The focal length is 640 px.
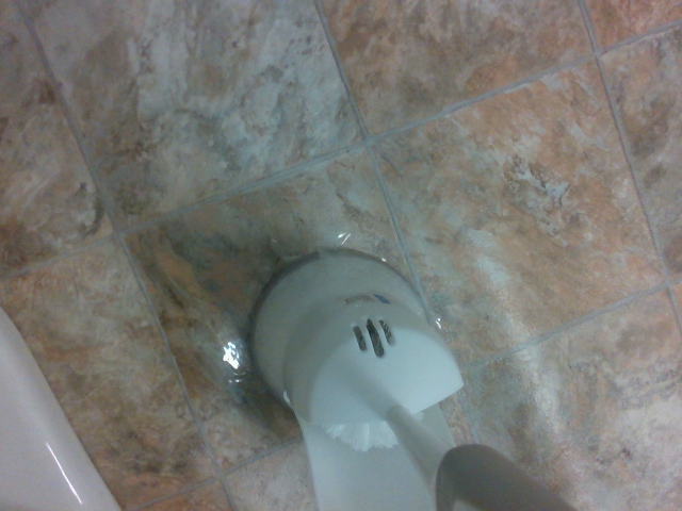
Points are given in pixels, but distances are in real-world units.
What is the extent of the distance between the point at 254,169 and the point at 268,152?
0.055 ft

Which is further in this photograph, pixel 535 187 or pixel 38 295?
pixel 535 187

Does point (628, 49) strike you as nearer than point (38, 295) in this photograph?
No

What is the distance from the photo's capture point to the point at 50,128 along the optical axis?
0.47m

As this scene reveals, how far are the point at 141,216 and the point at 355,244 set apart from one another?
16.3 centimetres

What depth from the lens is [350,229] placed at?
506 mm

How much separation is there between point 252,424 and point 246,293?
10.4 cm

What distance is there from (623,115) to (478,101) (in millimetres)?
122

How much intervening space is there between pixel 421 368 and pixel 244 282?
20.2 centimetres

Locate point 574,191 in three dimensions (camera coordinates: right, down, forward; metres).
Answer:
(0.188, -0.047, 0.527)

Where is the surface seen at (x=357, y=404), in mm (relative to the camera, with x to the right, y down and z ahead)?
(7, 79, 329)

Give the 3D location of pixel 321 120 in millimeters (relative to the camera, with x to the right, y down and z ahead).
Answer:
(-17, -98, 494)

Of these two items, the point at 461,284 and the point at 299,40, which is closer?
the point at 299,40

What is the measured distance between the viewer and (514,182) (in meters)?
0.52

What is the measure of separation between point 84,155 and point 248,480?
0.28m

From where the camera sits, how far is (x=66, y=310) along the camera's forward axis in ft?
1.58

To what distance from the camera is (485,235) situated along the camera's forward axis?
519mm

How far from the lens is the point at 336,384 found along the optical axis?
0.34 meters

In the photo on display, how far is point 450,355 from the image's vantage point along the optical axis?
35.4cm

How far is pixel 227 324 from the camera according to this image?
1.636ft

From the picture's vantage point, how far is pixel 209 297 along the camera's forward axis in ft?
1.62
